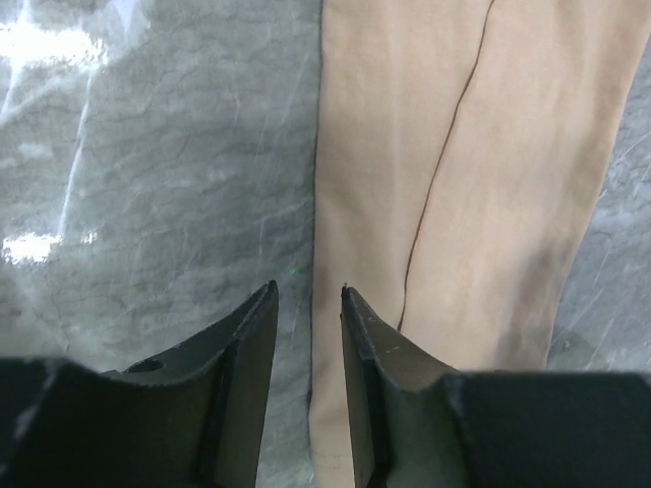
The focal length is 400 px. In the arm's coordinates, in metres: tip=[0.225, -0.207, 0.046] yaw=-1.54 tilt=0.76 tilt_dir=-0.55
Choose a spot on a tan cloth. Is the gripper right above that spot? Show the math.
Tan cloth: at (471, 112)
Spot straight below the gripper: (275, 266)
Offset right in the picture ≈ 0.105 m
Offset up in the picture ≈ 0.070 m
Picture right, in the arm's axes = (cos(yaw), sin(yaw)) = (cos(-1.54), sin(-1.54)) = (0.031, -1.000)
Picture up, in the arm's axes = (-sin(yaw), cos(yaw)) = (1.000, 0.031)
Move = offset right × picture right + offset up × picture up = 0.105 × (0.031, -1.000) + 0.070 × (1.000, 0.031) = (0.073, -0.103) m
New position = tip + move = (0.225, -0.207) + (0.073, -0.103) = (0.298, -0.310) m
Distance to move = √(0.073² + (-0.103)²) = 0.126 m
Lined up (within 0.02 m)? 0.126 ≥ 0.02, so no
